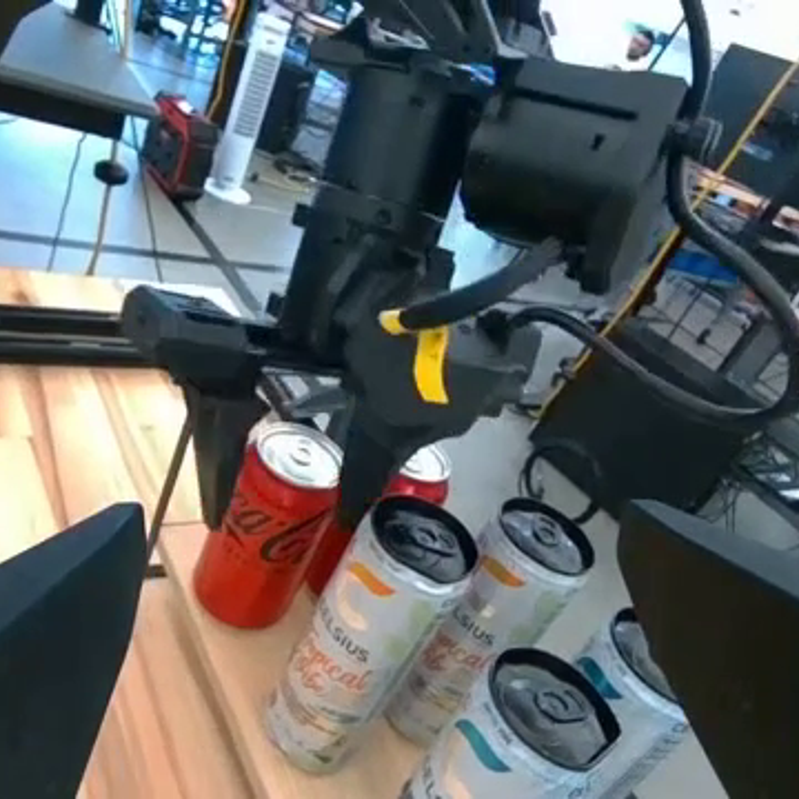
**How far the fingers are from the can at (x=396, y=589), in cm? No need to be exact.**
22

